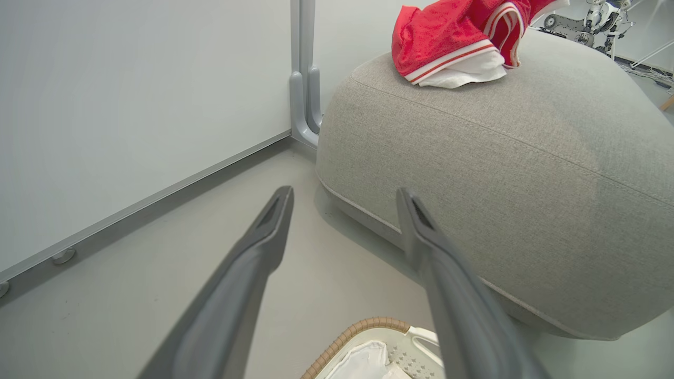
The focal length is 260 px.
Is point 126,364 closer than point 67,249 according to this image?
Yes

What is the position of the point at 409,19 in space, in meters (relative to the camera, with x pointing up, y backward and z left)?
(0.246, -0.381, -0.109)

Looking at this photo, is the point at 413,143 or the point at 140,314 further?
the point at 140,314

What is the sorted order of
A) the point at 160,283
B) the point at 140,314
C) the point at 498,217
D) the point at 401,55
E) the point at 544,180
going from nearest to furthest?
the point at 544,180 < the point at 498,217 < the point at 401,55 < the point at 140,314 < the point at 160,283

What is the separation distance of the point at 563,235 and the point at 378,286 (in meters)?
0.307

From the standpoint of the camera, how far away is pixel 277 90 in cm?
63.7

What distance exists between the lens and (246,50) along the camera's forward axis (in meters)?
0.520

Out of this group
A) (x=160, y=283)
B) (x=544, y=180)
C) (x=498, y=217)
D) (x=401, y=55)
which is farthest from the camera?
(x=160, y=283)

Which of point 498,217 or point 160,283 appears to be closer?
point 498,217

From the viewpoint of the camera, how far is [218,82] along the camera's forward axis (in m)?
0.504

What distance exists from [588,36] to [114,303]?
11.252 feet

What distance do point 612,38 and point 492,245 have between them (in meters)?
3.117

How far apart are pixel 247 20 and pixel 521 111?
501mm

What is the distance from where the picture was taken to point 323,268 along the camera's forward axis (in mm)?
509

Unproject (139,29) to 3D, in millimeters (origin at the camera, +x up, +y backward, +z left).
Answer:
(227, -364, 294)

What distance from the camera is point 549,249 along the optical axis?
1.023 ft

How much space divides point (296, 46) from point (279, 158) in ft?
1.000

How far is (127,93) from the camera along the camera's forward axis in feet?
1.280

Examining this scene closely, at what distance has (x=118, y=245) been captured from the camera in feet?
1.616

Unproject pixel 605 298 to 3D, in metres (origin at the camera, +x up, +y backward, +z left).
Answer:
(-0.146, -0.296, -0.334)

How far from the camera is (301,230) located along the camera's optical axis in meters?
0.572

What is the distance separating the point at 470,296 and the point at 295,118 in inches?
27.64

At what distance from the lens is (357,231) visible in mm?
586
